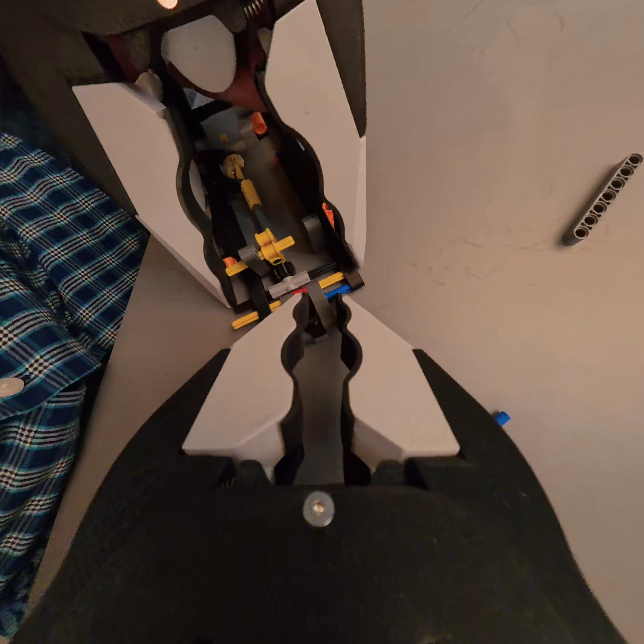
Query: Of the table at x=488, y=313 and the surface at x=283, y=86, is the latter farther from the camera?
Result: no
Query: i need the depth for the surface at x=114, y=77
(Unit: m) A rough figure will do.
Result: 0.09 metres
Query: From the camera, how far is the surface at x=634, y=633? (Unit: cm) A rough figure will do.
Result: 12 centimetres
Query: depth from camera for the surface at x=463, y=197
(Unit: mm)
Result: 158 millimetres
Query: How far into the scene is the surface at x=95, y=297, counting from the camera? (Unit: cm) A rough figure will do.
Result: 20 centimetres
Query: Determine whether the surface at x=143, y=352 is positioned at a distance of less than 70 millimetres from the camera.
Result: no
